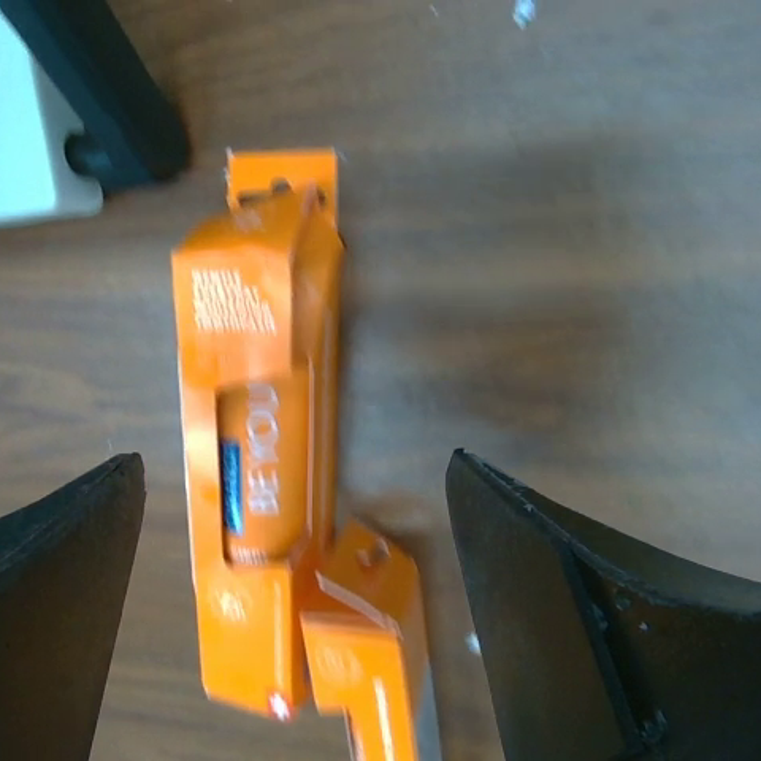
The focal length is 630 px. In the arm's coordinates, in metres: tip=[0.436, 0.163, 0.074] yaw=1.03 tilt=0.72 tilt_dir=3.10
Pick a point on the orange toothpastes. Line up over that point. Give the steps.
Orange toothpastes: at (256, 413)
Going straight down, the gripper lands at: (368, 399)
Gap right in the image ≈ -0.029 m
Gap up in the image ≈ -0.001 m
Image right, in the arm's axes = (cos(yaw), sin(yaw)) = (cos(1.03), sin(1.03)) = (0.515, 0.857)
Image up, in the arm's axes = (-sin(yaw), cos(yaw)) = (-0.857, 0.515)
Move = gap right × image right + gap up × image up = -0.029 × (0.515, 0.857) + (-0.001) × (-0.857, 0.515) = (-0.014, -0.025) m
New position = tip + move = (0.436, 0.163) + (-0.014, -0.025) = (0.422, 0.138) m
Length of the move = √((-0.014)² + (-0.025)²) = 0.029 m
Lined up before the move (within 0.02 m)? 0.029 ≥ 0.02, so no
